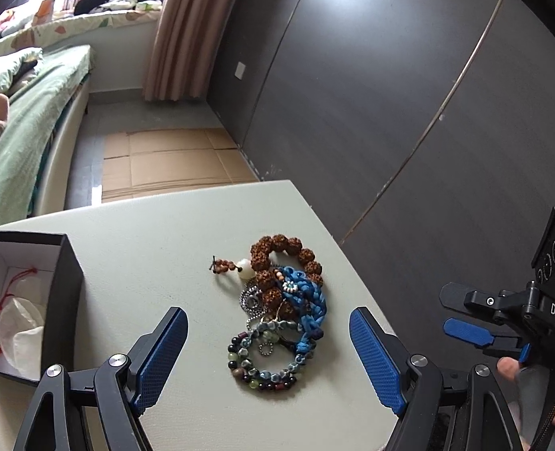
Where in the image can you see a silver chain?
(251, 303)

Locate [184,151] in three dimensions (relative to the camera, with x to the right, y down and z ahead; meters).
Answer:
(-0.434, -0.356, 1.076)

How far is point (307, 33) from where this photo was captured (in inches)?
27.77

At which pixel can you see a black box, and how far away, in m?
(61, 305), 0.119 m

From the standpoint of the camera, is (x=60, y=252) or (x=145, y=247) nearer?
(x=60, y=252)

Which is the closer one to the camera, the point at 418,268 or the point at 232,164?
the point at 418,268

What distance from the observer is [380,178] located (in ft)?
2.006

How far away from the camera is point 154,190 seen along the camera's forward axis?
0.855m

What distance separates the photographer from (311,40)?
0.700 m

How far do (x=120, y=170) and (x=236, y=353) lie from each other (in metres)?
0.979

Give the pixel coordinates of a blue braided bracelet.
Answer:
[305, 297]

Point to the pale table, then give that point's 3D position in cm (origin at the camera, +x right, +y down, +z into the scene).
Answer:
(169, 245), at (-10.9, 1.9, 23.2)

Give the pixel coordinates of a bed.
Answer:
(25, 125)

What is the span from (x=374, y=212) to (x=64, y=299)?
67.7 centimetres

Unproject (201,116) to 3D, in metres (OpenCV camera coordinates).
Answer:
(-0.462, -0.682, 1.370)

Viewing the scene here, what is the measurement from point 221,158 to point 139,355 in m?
1.142

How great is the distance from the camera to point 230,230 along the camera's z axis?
0.273m

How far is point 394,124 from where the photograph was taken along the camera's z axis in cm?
54.5

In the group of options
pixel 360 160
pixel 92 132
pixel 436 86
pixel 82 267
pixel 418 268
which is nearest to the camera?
pixel 82 267

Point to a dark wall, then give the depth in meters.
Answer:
(385, 85), 0.537 meters

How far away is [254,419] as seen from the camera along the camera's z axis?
150 mm

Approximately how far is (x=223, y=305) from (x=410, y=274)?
53.3 centimetres

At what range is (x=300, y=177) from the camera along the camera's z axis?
2.892 feet
